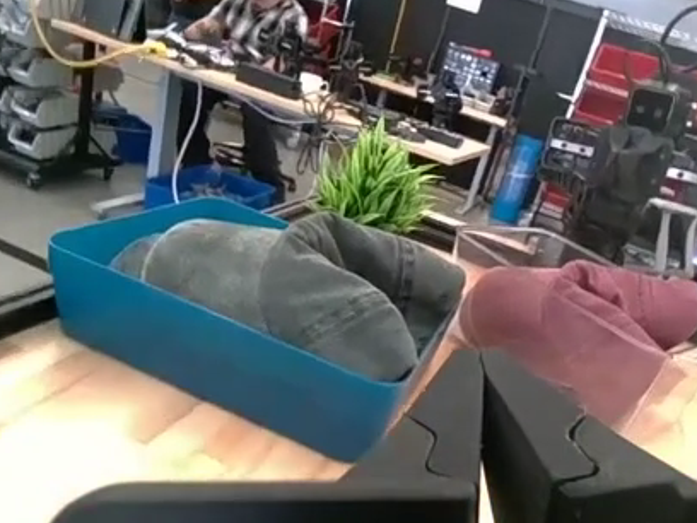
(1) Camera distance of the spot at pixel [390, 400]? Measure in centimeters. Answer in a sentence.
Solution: Looking through the camera, the spot at pixel [390, 400] is about 31.8 cm away.
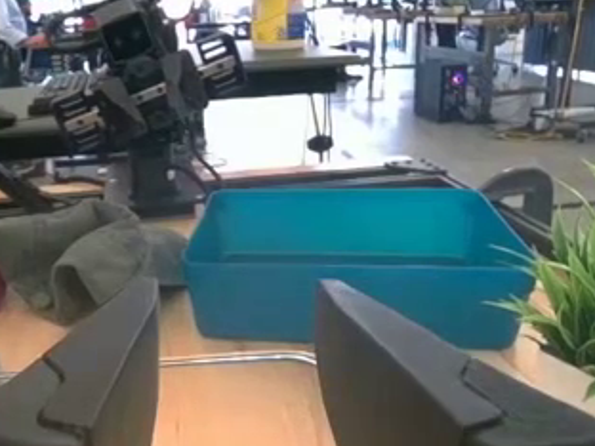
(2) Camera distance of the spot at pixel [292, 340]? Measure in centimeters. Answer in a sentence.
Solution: Looking through the camera, the spot at pixel [292, 340] is about 47.0 cm away.
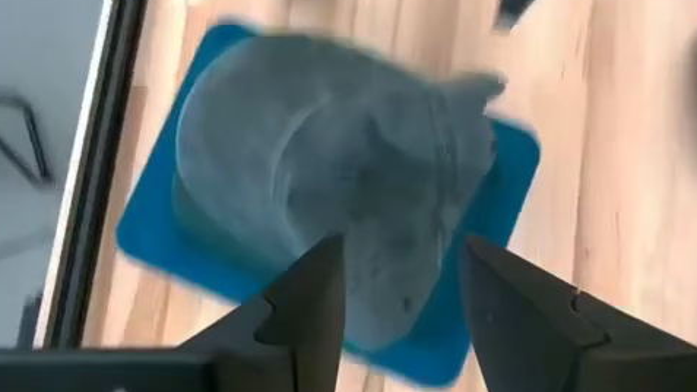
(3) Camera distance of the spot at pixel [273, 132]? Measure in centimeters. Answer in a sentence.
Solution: Looking through the camera, the spot at pixel [273, 132] is about 30.2 cm away.
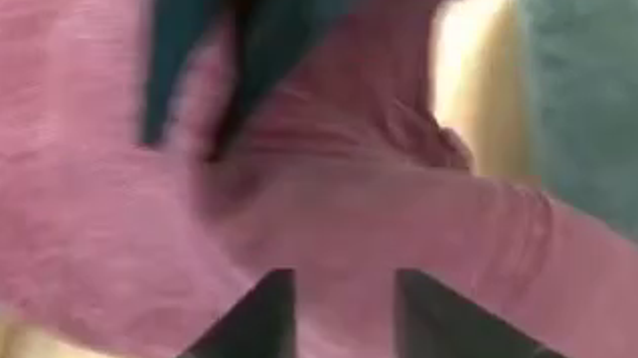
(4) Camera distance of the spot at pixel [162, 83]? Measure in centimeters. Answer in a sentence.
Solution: Looking through the camera, the spot at pixel [162, 83] is about 12.7 cm away.
